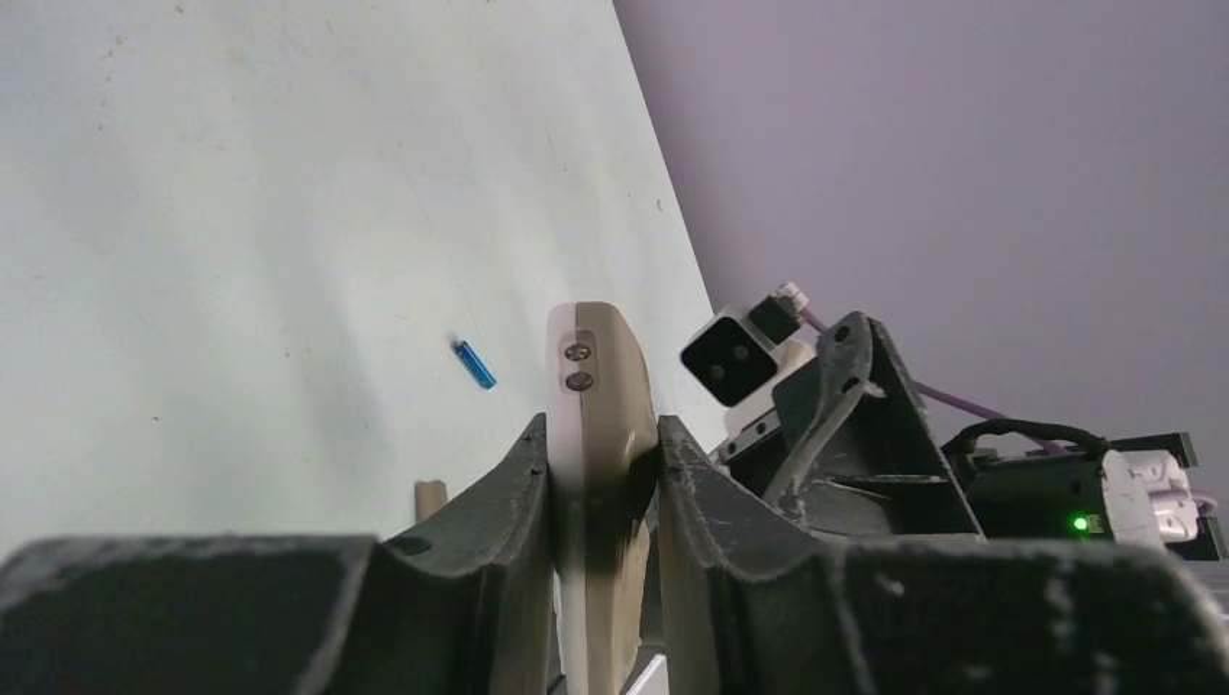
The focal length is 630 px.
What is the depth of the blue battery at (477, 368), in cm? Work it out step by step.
True size ≈ 4.4 cm
Edge pixels: (457, 342), (491, 386)
Size in pixels = √((491 − 457)² + (386 − 342)²) = 56 px
Distance = focal length × true size ÷ size in pixels = 630 × 4.4 ÷ 56 = 49.5 cm
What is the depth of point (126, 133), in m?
0.335
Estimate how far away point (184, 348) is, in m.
0.333
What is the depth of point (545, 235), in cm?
60.7
